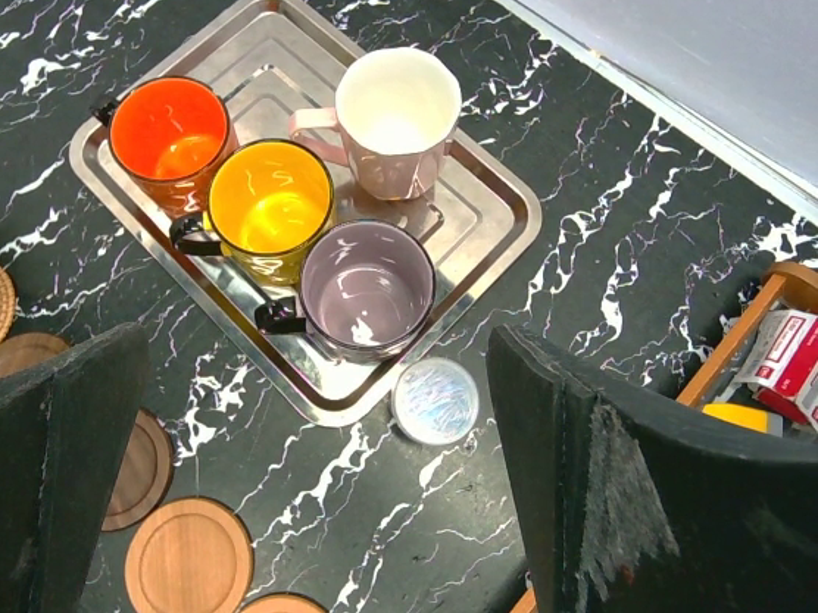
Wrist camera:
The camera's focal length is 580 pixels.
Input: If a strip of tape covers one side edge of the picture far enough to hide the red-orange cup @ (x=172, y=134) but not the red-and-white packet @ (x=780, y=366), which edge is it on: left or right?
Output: left
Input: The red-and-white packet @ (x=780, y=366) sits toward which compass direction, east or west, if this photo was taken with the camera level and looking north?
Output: east
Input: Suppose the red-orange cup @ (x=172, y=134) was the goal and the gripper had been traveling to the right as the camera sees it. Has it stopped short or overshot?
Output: overshot
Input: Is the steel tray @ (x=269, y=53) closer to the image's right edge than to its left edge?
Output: no
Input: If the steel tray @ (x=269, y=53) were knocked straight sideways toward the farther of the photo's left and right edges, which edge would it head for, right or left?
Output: right
